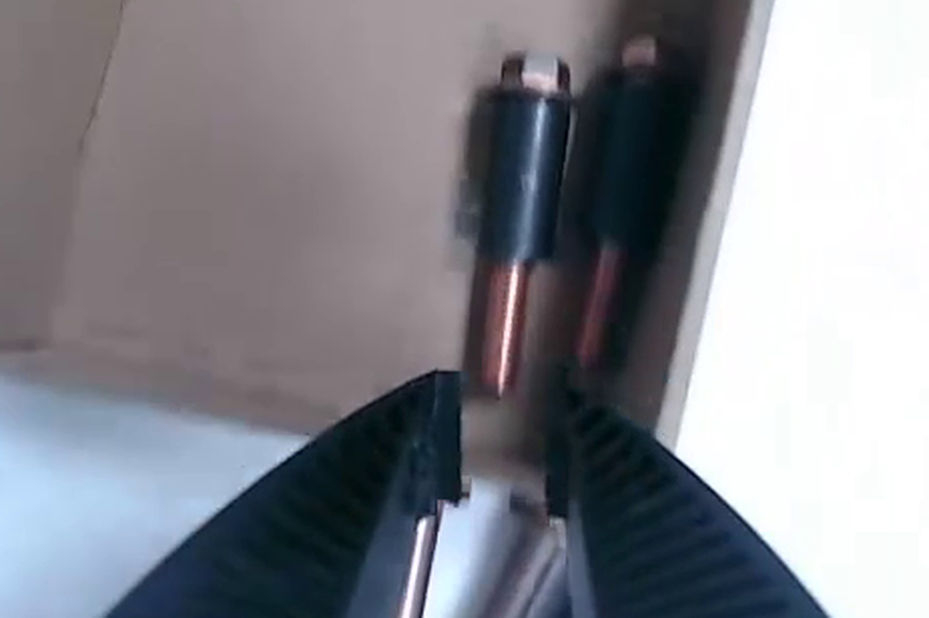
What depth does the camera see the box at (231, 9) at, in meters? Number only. 0.221
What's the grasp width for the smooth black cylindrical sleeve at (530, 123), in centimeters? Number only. 1.6
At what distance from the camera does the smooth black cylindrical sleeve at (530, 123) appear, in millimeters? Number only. 197
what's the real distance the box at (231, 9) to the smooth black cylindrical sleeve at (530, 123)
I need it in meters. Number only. 0.083
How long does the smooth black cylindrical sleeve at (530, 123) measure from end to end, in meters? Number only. 0.037
